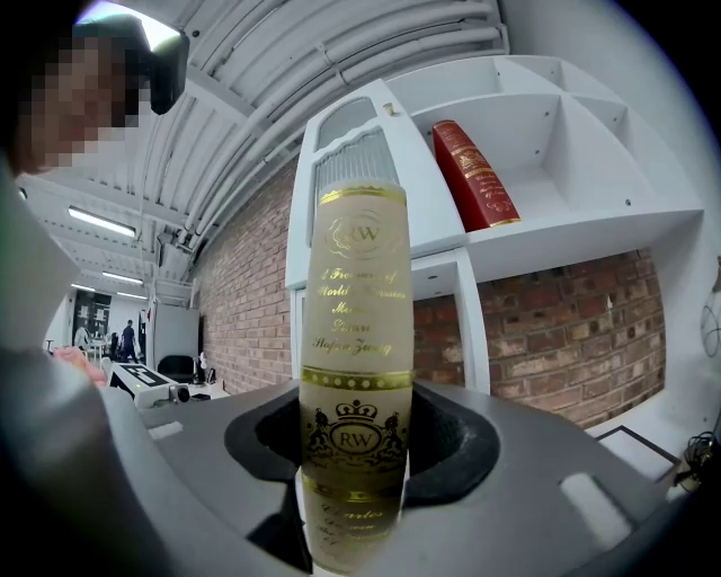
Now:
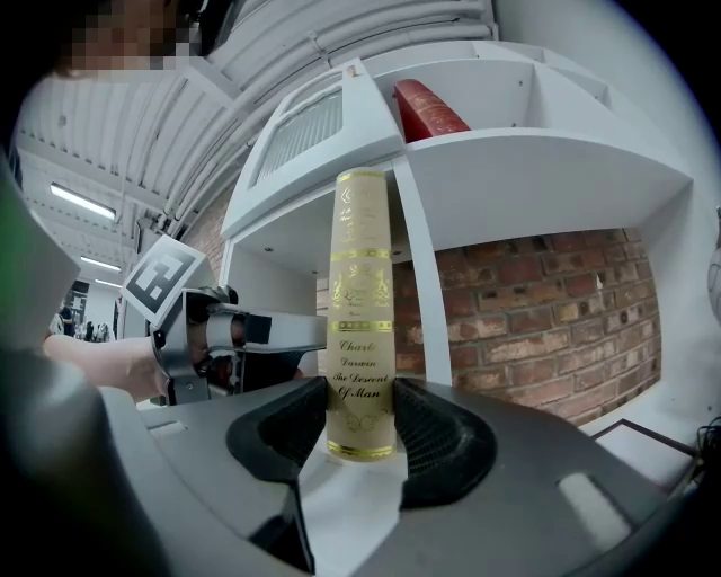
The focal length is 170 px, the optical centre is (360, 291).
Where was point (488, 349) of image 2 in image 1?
[510, 366]
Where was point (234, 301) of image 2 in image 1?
hidden
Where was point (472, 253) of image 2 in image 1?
[499, 282]
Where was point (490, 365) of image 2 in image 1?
[511, 379]
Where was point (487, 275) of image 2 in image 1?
[511, 302]
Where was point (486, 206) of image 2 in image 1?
[516, 261]
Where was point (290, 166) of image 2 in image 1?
hidden
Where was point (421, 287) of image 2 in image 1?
[476, 359]
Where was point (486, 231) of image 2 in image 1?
[513, 272]
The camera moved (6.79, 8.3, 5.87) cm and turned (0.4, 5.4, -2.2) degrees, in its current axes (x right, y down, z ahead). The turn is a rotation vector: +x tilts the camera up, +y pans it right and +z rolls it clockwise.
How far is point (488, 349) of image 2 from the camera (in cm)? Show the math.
In image 1: (510, 366)
Lens distortion: too large to triangulate
Estimated depth ≈ 31.5 cm
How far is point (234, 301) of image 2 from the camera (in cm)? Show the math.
In image 1: hidden, so can't triangulate
Estimated depth ≈ 16.1 cm
